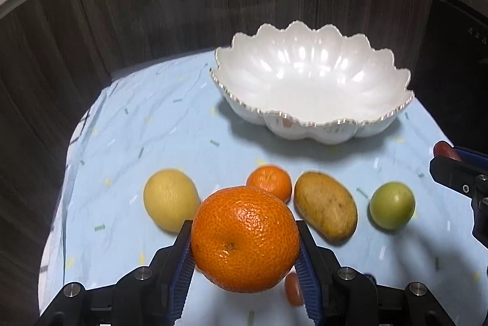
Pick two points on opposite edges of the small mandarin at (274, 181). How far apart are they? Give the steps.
Physical size ≈ 4.1 cm
Opposite edges: (252, 171), (291, 189)
Size in pixels = sqrt((291 - 252)^2 + (189 - 171)^2) = 43 px
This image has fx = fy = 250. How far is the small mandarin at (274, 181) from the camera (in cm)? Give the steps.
Distance = focal length * physical size / size in pixels = 250 * 4.1 / 43 = 23.8 cm
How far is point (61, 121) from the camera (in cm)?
65.0
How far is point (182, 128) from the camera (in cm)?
33.4
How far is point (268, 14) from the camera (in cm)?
55.5
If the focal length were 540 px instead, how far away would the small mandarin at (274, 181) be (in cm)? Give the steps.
Distance = focal length * physical size / size in pixels = 540 * 4.1 / 43 = 51.5 cm
